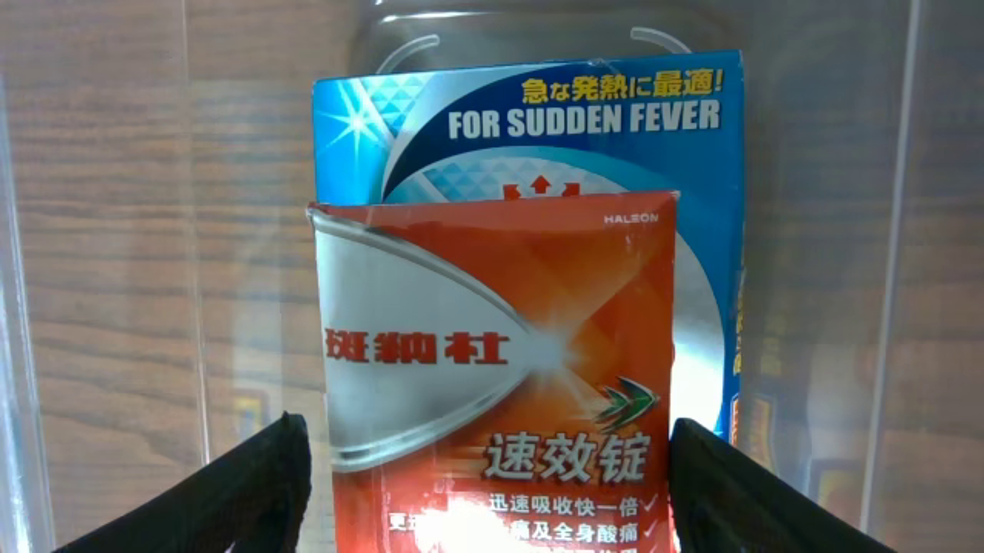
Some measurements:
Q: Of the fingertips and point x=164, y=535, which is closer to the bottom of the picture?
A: Point x=164, y=535
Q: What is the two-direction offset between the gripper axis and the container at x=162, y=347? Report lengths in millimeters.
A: Left: 115 mm / down: 25 mm
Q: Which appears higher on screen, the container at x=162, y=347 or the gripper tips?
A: The container at x=162, y=347
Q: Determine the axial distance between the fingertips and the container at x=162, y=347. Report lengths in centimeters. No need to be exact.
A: 7 cm
